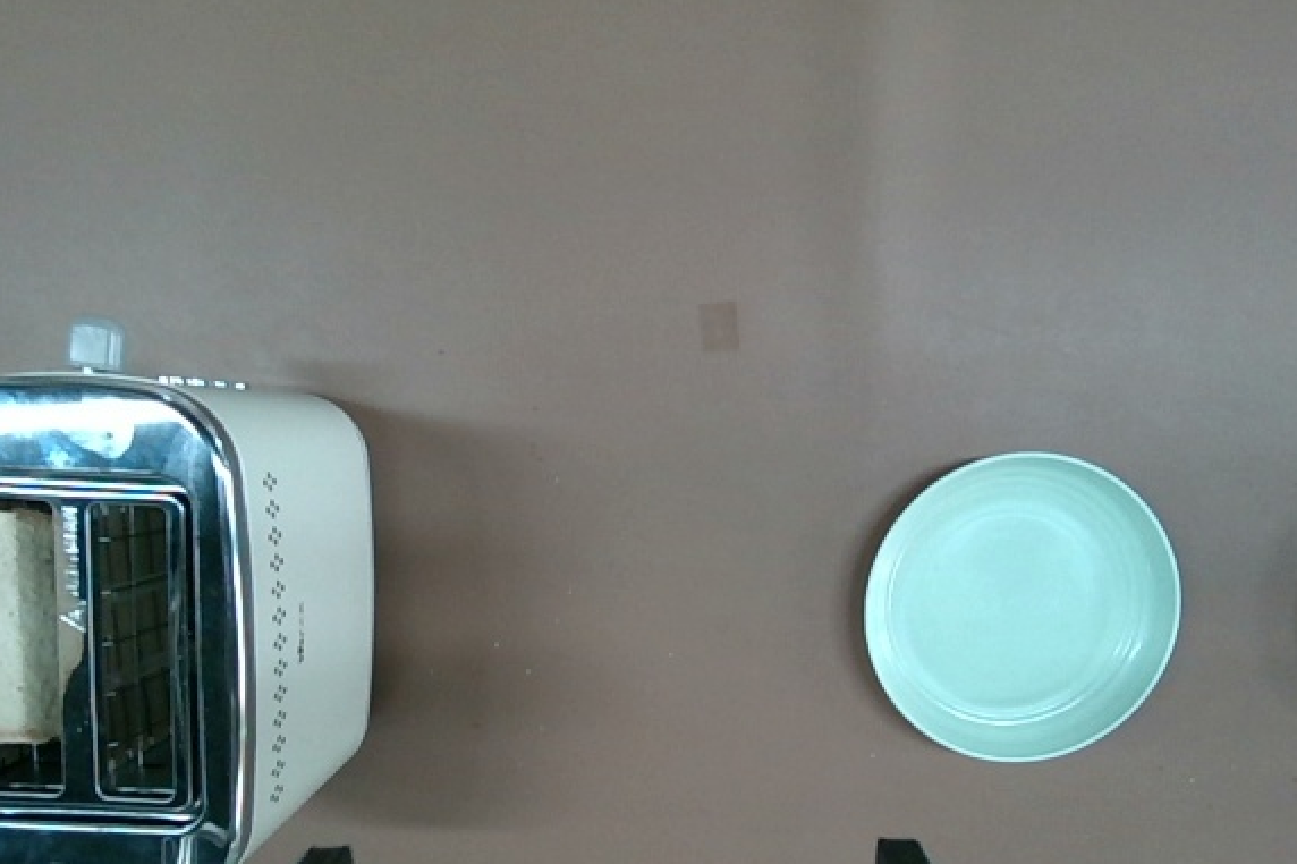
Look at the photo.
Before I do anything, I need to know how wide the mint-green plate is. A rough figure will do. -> ~20 centimeters
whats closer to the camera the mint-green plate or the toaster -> the toaster
